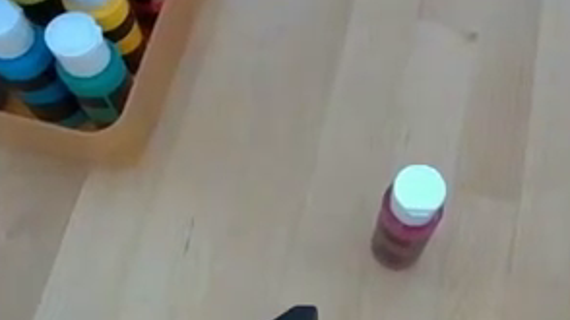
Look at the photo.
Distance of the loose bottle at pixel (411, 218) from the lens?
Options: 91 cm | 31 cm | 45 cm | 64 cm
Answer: 31 cm
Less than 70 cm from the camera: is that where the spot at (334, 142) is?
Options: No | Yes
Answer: Yes
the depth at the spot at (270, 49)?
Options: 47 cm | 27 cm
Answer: 47 cm
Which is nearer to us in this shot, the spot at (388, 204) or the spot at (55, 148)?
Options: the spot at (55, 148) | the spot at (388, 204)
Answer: the spot at (388, 204)
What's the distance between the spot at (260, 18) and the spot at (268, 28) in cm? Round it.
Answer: 1 cm
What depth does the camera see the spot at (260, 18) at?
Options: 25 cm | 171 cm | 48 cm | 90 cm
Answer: 48 cm
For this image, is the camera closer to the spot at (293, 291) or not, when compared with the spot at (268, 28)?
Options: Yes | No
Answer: Yes
